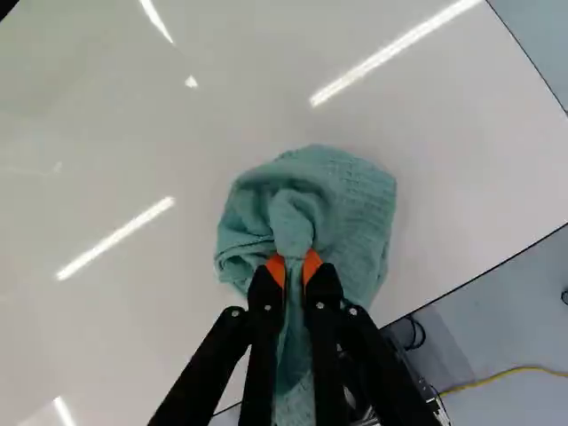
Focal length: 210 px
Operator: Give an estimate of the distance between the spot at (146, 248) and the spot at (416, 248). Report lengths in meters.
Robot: Somewhere around 0.291 m.
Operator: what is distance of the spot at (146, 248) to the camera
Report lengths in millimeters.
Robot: Somewhere near 242 mm.
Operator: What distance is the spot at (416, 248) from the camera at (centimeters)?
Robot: Approximately 20.5 cm.
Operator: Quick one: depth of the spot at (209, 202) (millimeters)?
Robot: Roughly 230 mm.
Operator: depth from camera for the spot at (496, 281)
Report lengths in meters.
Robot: Its depth is about 0.883 m.
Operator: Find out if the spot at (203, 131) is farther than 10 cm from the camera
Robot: Yes
